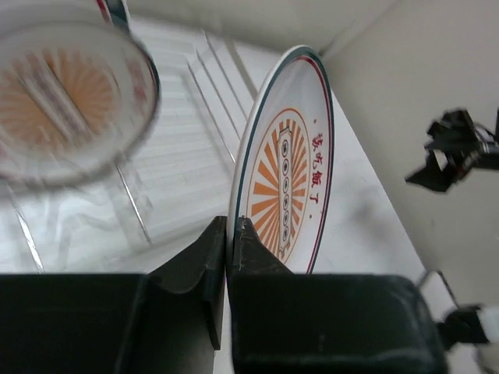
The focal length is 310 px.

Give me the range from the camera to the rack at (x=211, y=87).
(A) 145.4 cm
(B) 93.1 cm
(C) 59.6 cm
(C) 59.6 cm
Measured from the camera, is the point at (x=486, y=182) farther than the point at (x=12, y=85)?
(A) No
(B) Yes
(B) Yes
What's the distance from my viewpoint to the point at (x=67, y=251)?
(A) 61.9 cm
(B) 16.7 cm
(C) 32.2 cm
(C) 32.2 cm
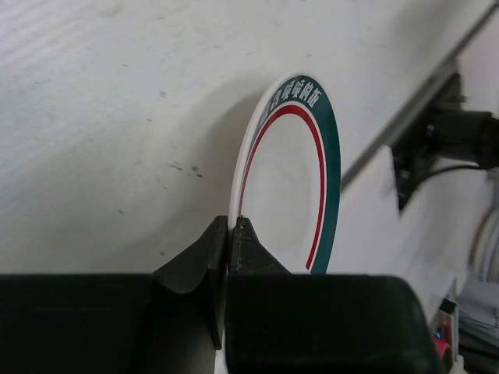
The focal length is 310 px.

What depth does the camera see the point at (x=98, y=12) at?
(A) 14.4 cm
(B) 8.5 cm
(A) 14.4 cm
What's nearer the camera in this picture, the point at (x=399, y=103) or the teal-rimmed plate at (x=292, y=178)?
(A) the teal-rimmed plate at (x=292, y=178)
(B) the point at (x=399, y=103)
(A) the teal-rimmed plate at (x=292, y=178)
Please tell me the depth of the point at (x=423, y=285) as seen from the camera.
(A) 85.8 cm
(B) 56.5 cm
(B) 56.5 cm
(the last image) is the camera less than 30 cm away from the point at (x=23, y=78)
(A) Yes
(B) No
(A) Yes
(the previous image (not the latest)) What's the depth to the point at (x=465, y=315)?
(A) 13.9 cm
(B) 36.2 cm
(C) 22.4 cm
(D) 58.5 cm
(D) 58.5 cm
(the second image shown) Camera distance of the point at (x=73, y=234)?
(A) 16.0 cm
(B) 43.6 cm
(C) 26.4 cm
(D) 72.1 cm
(A) 16.0 cm
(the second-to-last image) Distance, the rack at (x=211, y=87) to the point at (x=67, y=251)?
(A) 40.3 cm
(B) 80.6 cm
(A) 40.3 cm
